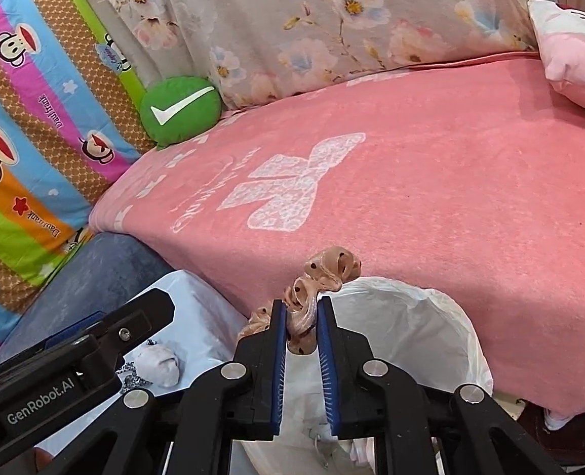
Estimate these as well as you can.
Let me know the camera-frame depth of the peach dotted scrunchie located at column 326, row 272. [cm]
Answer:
Approximately 14 cm.
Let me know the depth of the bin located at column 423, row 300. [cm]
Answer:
Approximately 30 cm.
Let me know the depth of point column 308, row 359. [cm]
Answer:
Approximately 40 cm.
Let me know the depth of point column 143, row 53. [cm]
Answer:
Approximately 107 cm.
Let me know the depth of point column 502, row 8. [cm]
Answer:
Approximately 47 cm.
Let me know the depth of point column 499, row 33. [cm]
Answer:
Approximately 53 cm.
